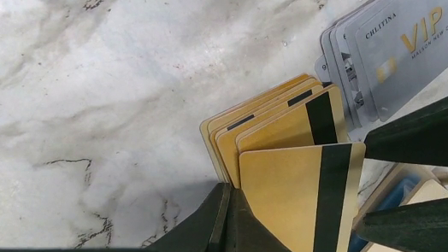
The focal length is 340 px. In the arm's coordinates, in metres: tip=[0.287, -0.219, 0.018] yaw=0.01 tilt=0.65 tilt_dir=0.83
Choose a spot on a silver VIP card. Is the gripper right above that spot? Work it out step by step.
Silver VIP card: pixel (421, 26)
Spot straight below the gripper: (223, 192)
Gap right in the picture: about 0.100 m
Gap up in the picture: about 0.069 m
Picture right, in the arm's axes = (cos(yaw), sin(yaw)) = (cos(0.01), sin(0.01)) = (1.000, 0.010)
Picture up, in the arm's axes = (-sin(yaw), cos(yaw)) = (-0.010, 1.000)
Move = gap right * picture right + gap up * picture up = 0.100 * (1.000, 0.010) + 0.069 * (-0.010, 1.000) = (0.099, 0.070) m
Goal = tip + move = (0.287, -0.219) + (0.099, 0.070) = (0.386, -0.149) m
Distance to move = sqrt(0.099^2 + 0.070^2) = 0.121 m
Lined up (within 0.02 m)? 0.121 >= 0.02, so no
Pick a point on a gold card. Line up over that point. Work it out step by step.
Gold card: pixel (301, 189)
Spot straight below the gripper: (223, 192)
Gap right in the picture: about 0.031 m
Gap up in the picture: about 0.003 m
Picture right, in the arm's axes = (cos(yaw), sin(yaw)) = (cos(0.01), sin(0.01)) = (1.000, 0.010)
Picture up, in the arm's axes = (-sin(yaw), cos(yaw)) = (-0.010, 1.000)
Move = gap right * picture right + gap up * picture up = 0.031 * (1.000, 0.010) + 0.003 * (-0.010, 1.000) = (0.031, 0.003) m
Goal = tip + move = (0.287, -0.219) + (0.031, 0.003) = (0.318, -0.216) m
Distance to move = sqrt(0.031^2 + 0.003^2) = 0.031 m
Lined up before moving (within 0.02 m)? 0.031 >= 0.02, so no
